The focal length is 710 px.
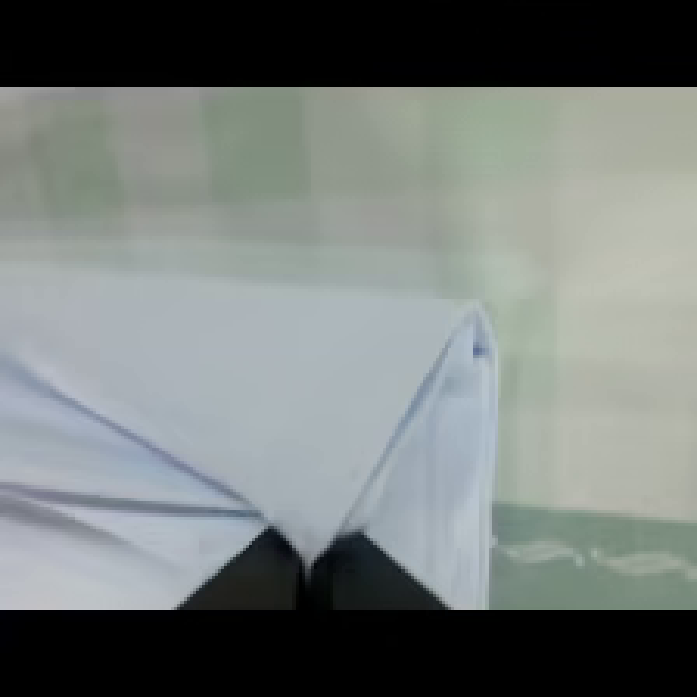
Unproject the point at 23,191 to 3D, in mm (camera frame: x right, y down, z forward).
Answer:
(-114, -81, 293)

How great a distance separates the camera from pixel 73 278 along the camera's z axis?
296mm

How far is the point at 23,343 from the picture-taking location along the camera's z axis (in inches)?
12.01

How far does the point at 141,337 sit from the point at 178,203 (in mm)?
56

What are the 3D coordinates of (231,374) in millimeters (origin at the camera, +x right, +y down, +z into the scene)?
(-27, -5, 278)

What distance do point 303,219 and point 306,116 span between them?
34 mm

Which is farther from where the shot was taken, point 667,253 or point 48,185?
point 48,185

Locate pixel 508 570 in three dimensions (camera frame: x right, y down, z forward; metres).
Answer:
(0.076, 0.067, 0.264)

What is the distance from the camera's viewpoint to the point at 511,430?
245 millimetres

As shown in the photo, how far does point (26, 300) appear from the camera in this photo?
305 millimetres

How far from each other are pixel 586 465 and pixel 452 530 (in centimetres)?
5.3

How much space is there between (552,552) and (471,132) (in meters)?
0.15

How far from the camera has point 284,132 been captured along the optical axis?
0.24m

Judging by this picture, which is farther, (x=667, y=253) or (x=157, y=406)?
(x=157, y=406)

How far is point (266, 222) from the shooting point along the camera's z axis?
255mm

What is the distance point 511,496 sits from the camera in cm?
25.4

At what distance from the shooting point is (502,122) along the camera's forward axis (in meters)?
0.22

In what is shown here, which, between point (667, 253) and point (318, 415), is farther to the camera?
point (318, 415)

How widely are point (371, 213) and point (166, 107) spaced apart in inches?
3.36

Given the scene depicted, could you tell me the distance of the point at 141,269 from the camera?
0.926 ft

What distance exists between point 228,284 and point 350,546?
0.14 metres
